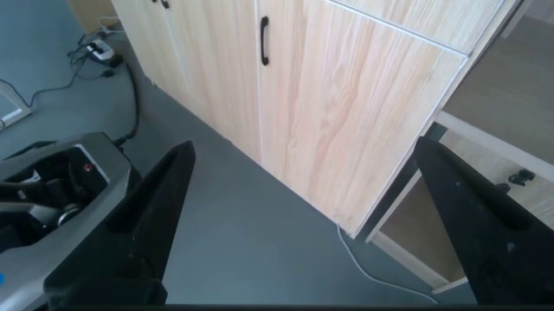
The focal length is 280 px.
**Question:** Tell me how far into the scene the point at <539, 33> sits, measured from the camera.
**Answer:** roughly 682 millimeters

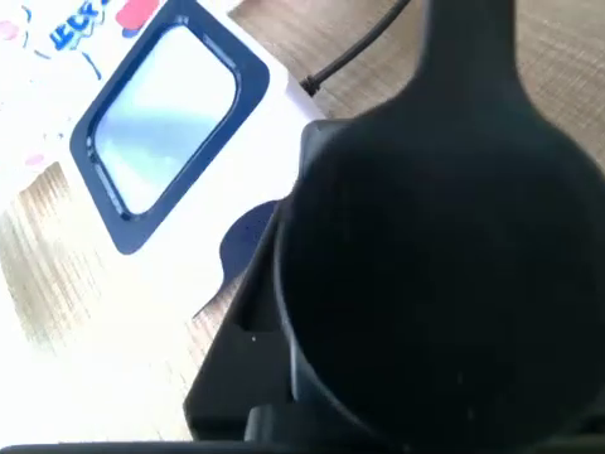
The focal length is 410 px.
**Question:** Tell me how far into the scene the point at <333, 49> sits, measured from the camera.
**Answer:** roughly 231 millimeters

